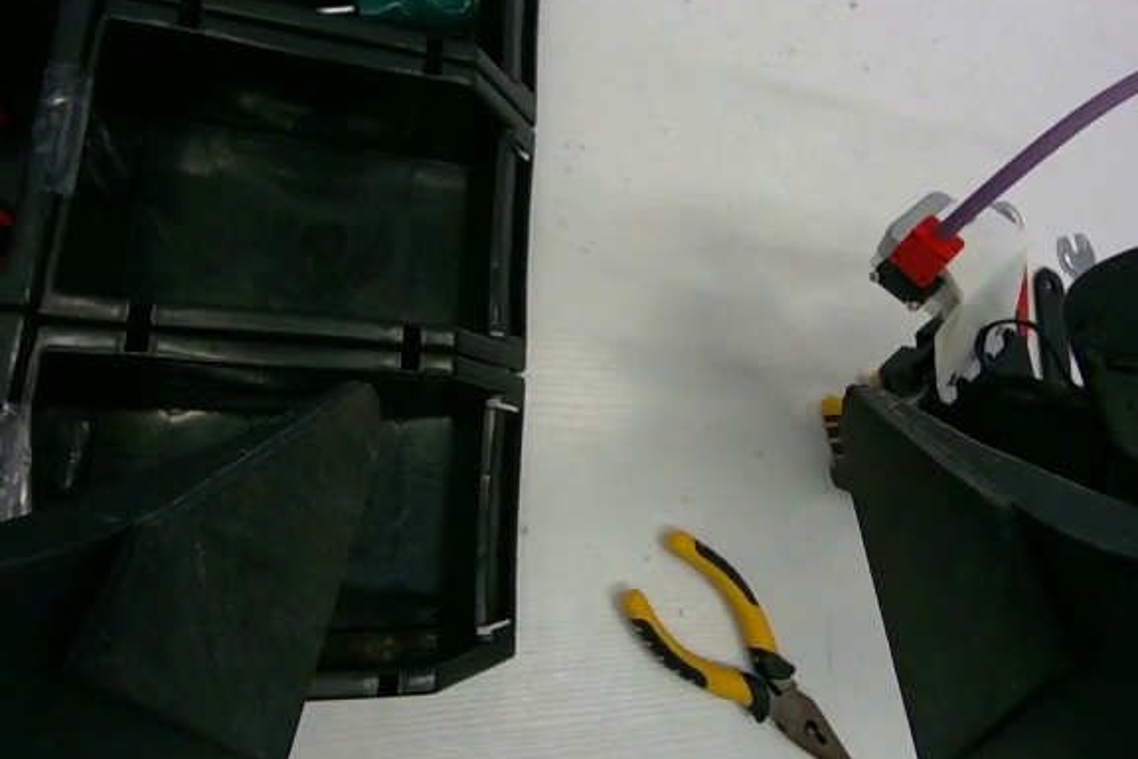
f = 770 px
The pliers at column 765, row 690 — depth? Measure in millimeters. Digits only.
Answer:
377
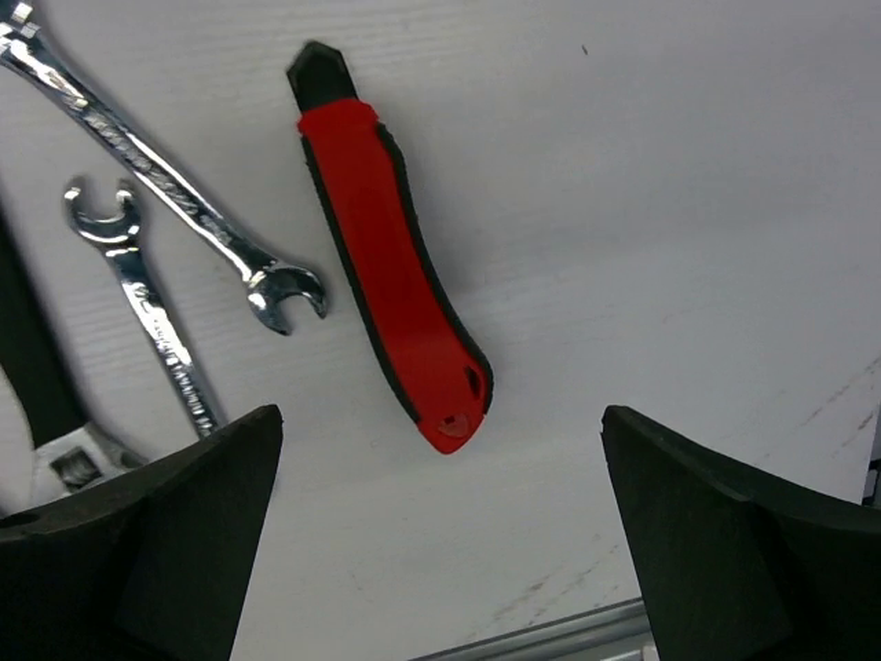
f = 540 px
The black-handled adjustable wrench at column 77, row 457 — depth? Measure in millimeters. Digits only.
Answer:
213
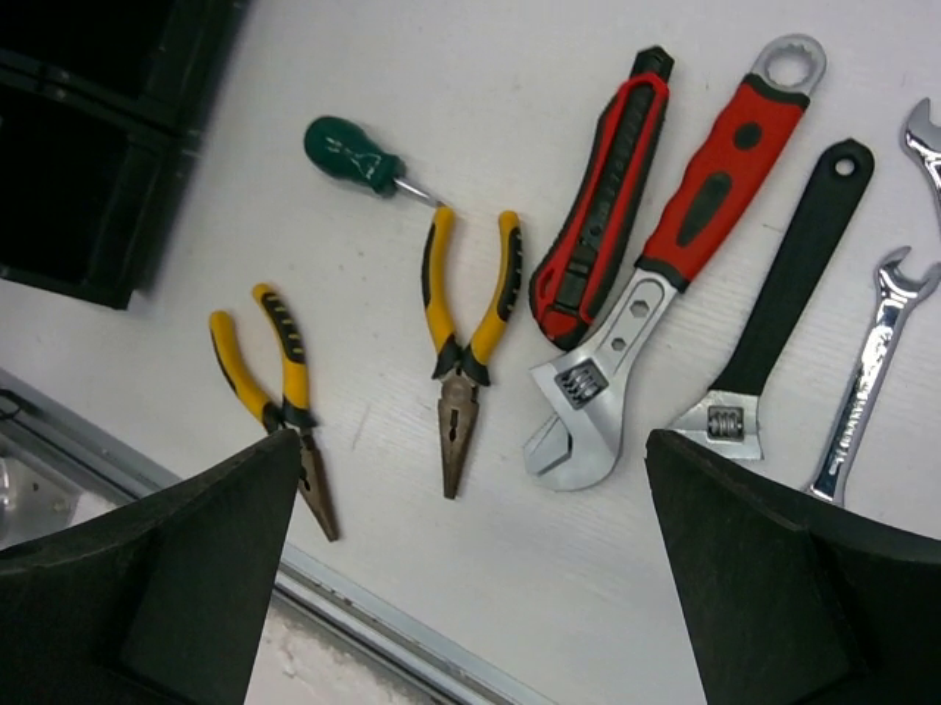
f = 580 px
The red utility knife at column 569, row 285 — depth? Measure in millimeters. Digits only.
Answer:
295
